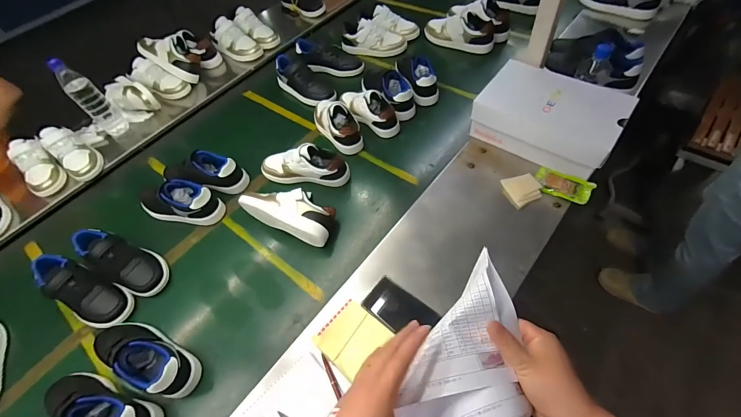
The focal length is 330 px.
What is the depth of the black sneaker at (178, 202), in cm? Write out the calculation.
Edges: (141, 197), (226, 208)
True span parallel to the image plane ~ 20.6 cm
Span in pixels = sqrt((226 - 141)**2 + (208 - 197)**2) = 86 px
Distance = focal length * true span / span in pixels = 330 * 20.6 / 86 = 79.0 cm
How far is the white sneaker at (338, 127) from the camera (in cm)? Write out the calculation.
Edges: (318, 103), (361, 151)
True span parallel to the image plane ~ 17.1 cm
Span in pixels = sqrt((361 - 318)**2 + (151 - 103)**2) = 64 px
Distance = focal length * true span / span in pixels = 330 * 17.1 / 64 = 88.2 cm
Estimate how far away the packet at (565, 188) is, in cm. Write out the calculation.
Edges: (534, 176), (591, 195)
True span parallel to the image plane ~ 12.7 cm
Span in pixels = sqrt((591 - 534)**2 + (195 - 176)**2) = 60 px
Distance = focal length * true span / span in pixels = 330 * 12.7 / 60 = 69.8 cm
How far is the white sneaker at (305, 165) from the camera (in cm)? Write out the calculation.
Edges: (261, 165), (350, 171)
True span parallel to the image plane ~ 22.0 cm
Span in pixels = sqrt((350 - 261)**2 + (171 - 165)**2) = 89 px
Distance = focal length * true span / span in pixels = 330 * 22.0 / 89 = 81.6 cm
